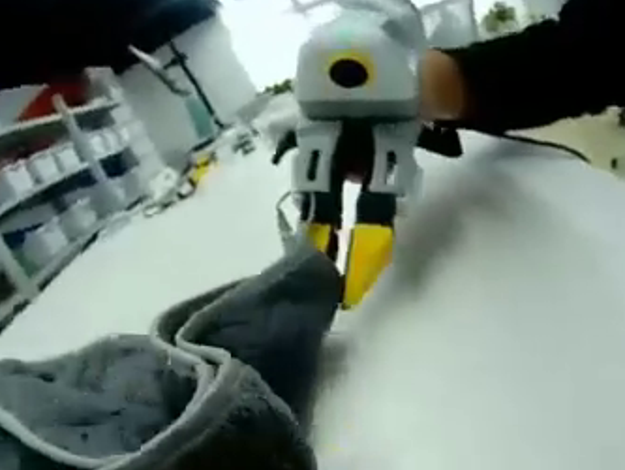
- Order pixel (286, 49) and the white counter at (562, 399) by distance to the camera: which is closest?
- The white counter at (562, 399), I think.
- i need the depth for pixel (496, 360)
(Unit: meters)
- It's about 0.16 m away.
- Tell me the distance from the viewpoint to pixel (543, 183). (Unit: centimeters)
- Close to 29 cm.
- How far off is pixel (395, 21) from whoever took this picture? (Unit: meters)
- Depth: 0.22 m.
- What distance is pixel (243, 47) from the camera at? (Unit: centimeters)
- It's roughly 549 cm from the lens.
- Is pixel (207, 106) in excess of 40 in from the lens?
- Yes
